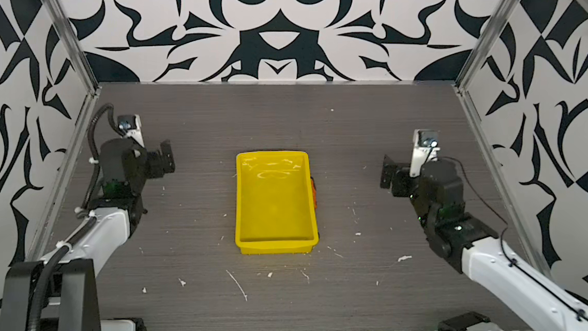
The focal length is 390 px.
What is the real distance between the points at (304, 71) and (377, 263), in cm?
61.9
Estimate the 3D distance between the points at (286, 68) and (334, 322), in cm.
73.1
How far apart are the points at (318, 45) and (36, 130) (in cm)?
80.7
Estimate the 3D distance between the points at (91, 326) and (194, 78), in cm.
90.2
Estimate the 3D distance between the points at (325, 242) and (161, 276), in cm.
37.9
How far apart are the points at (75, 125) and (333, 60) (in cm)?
82.0
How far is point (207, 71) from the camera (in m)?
1.252
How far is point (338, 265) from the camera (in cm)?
88.2
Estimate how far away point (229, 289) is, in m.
0.851
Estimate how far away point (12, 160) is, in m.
0.903
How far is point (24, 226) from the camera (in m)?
0.944
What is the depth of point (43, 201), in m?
1.036
